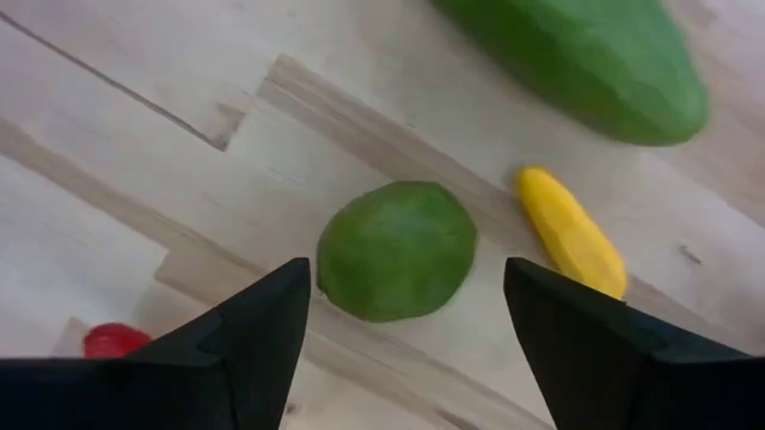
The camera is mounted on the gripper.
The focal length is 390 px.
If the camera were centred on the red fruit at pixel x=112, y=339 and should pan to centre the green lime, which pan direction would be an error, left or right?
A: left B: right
A
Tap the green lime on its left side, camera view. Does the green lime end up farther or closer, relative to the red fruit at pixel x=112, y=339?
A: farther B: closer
A
